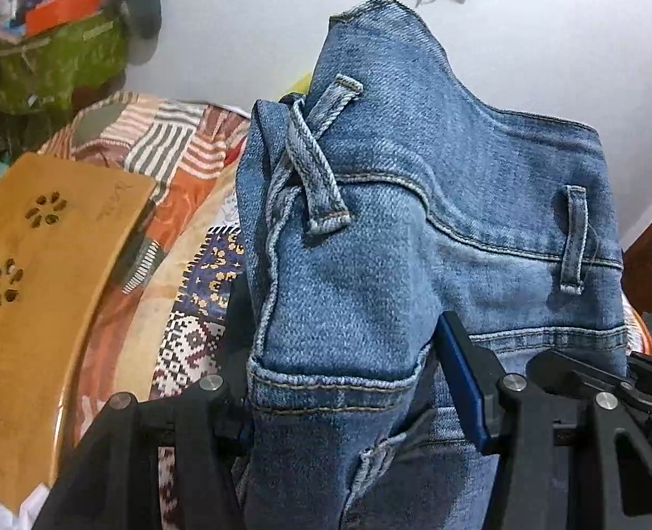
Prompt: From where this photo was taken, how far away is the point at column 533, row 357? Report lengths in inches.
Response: Its depth is about 5.3 in.

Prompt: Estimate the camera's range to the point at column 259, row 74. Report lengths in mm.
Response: The camera is 1087 mm from the point at column 259, row 74.

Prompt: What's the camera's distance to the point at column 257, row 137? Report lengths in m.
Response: 0.099 m from the camera.

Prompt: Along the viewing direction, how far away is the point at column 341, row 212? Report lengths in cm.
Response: It's 8.4 cm away.

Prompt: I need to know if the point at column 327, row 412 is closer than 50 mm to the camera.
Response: No.

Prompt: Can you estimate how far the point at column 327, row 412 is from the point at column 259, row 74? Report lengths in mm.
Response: roughly 1294 mm

